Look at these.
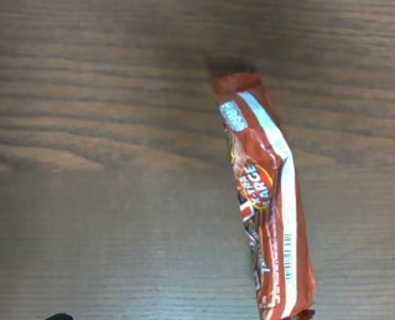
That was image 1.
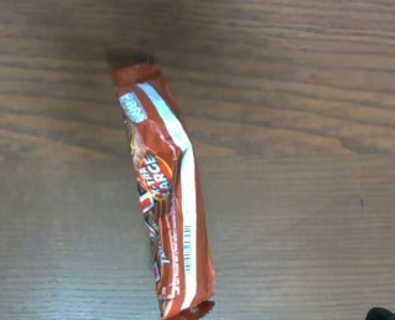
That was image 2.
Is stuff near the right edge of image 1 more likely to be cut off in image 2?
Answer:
no
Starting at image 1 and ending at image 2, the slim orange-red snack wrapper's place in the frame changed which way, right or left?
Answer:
left
